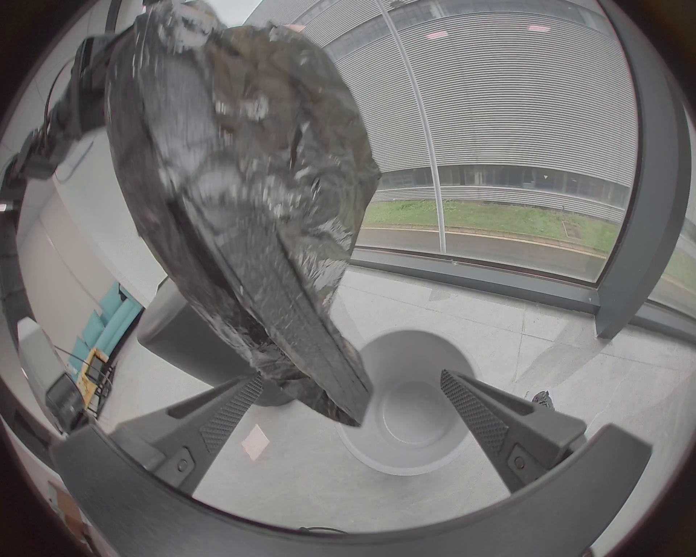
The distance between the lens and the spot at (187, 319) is 268 millimetres.
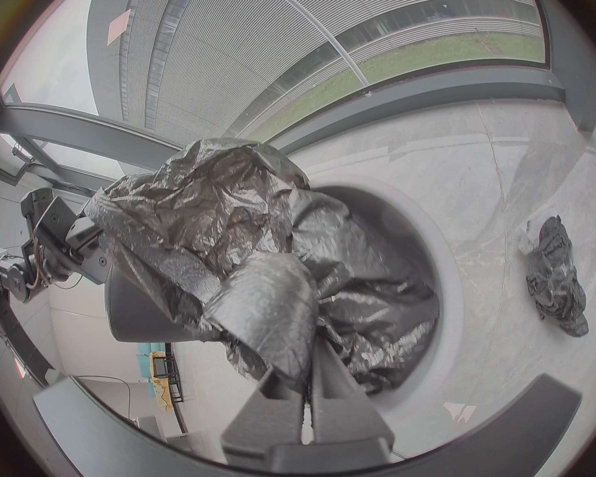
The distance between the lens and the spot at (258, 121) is 568 millimetres.
